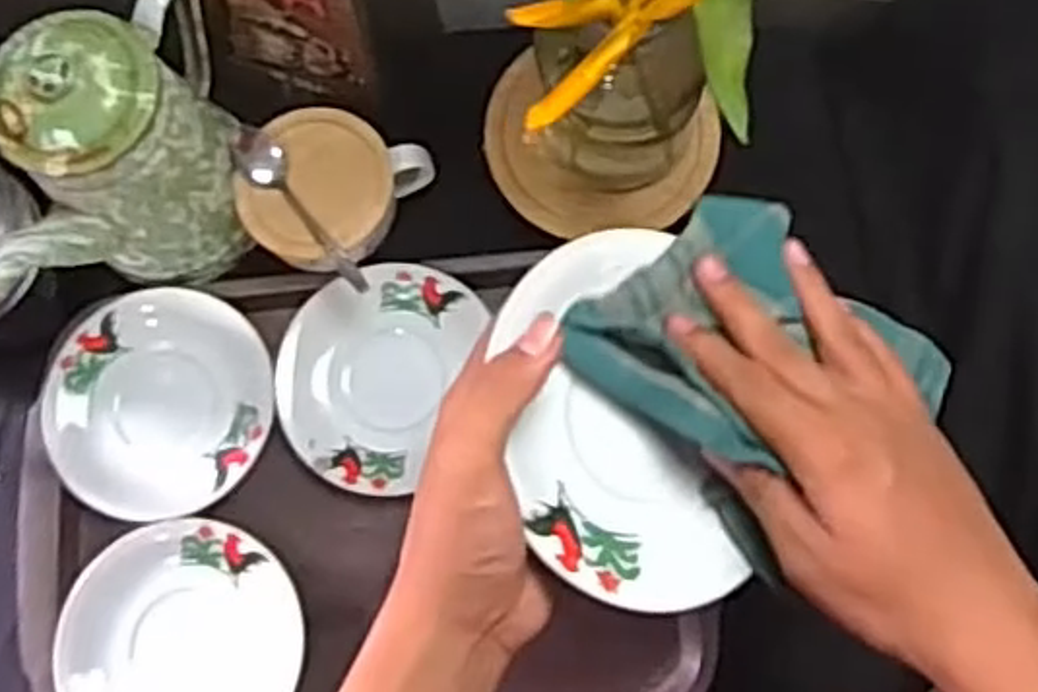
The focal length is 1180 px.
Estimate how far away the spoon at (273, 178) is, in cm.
73.1
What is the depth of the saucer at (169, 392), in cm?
75.1
